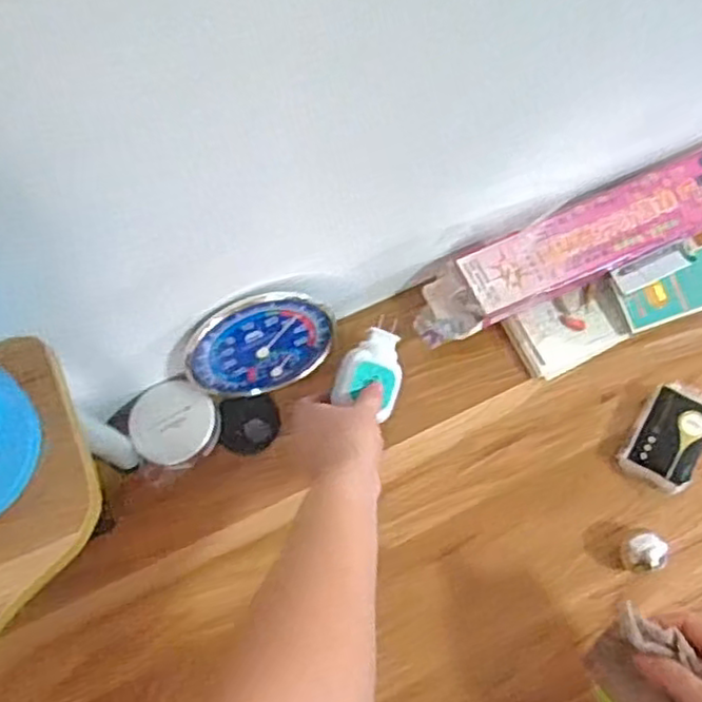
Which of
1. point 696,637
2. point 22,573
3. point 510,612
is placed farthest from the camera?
point 510,612

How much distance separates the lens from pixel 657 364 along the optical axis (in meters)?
0.629

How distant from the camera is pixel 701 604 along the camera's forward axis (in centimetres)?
56.5

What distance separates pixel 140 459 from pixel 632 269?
445 millimetres

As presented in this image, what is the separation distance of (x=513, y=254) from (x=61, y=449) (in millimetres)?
387

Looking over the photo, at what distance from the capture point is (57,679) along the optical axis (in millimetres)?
576

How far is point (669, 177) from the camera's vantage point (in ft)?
2.044

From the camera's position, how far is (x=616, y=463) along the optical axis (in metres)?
0.597

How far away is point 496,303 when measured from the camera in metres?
0.602

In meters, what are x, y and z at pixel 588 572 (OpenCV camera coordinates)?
(0.193, 0.180, 0.575)

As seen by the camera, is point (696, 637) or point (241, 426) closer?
point (696, 637)

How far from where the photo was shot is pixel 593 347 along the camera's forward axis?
2.041ft

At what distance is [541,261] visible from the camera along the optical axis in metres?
0.609

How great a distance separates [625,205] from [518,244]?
0.100 m

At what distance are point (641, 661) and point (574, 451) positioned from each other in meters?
0.196

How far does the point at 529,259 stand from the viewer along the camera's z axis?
611mm

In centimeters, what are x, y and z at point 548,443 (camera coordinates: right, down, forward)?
(16.9, 7.9, 61.1)

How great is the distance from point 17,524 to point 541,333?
42.2cm

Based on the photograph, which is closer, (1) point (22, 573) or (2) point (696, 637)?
(1) point (22, 573)

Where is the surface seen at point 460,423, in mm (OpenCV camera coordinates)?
(96, 63, 628)

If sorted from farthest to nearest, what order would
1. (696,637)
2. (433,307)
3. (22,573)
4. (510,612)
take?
(433,307) → (510,612) → (696,637) → (22,573)

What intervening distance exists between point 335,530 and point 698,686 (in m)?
0.233
